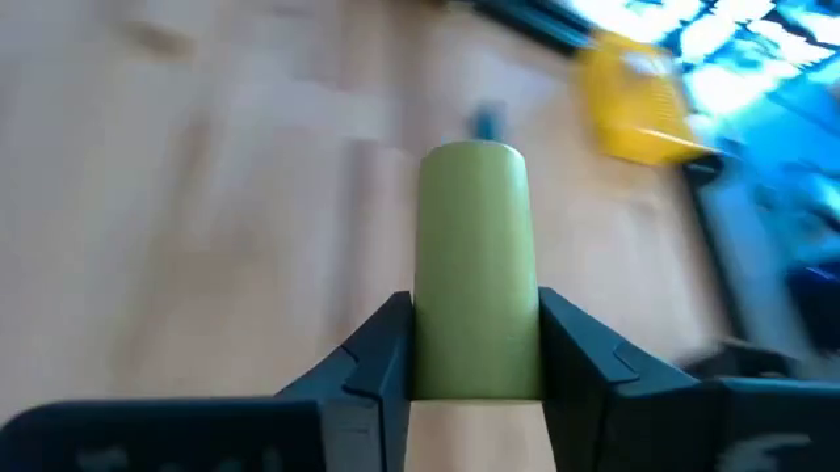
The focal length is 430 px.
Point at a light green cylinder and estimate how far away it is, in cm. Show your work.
Location: (477, 303)
Opposite edges: (477, 140), (477, 399)
Apparent size = 399 - 140 = 259 px
Real size ≈ 5.9 cm
Distance from the camera = focal length × real size / apparent size = 430 × 5.9 / 259 = 9.8 cm
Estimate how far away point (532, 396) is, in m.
0.086
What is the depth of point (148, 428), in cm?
3.6
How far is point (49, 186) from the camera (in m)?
0.219
